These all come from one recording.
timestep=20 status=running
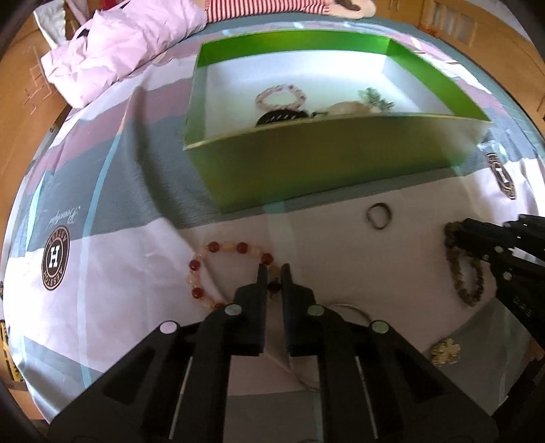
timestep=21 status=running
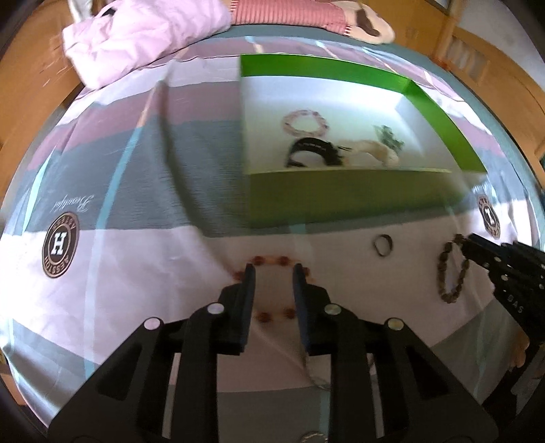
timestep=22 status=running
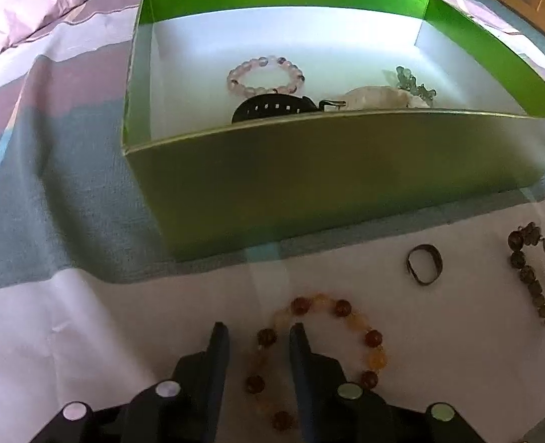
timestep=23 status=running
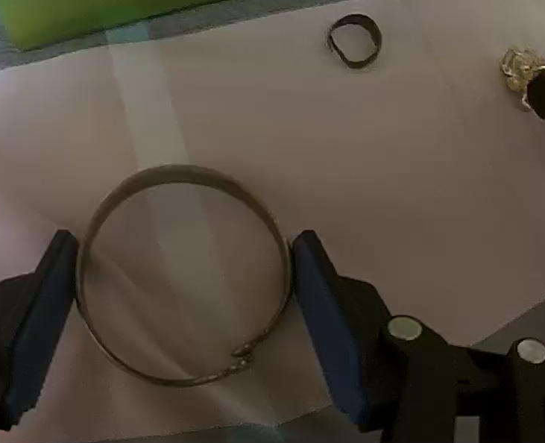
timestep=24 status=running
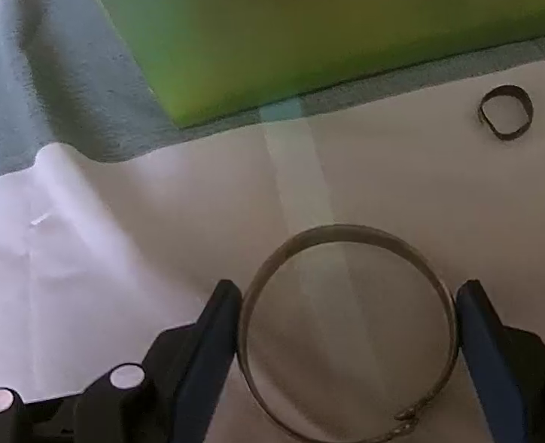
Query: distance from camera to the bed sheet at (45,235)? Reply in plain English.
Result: From where the picture was taken, the bed sheet at (45,235) is about 16.6 centimeters away.
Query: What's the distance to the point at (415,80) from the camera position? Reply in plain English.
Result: Judging by eye, the point at (415,80) is 15.9 centimeters from the camera.
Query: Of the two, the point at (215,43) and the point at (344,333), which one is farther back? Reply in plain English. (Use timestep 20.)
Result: For the point at (215,43) versus the point at (344,333), the deeper object is the point at (215,43).
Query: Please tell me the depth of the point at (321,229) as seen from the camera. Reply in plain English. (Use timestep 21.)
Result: The distance from the camera to the point at (321,229) is 17.8 centimeters.
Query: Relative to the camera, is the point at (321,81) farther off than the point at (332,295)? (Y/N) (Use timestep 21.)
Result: Y
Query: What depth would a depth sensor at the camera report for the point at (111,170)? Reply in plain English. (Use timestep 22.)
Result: The estimated depth of the point at (111,170) from the camera is 16.6 centimeters.
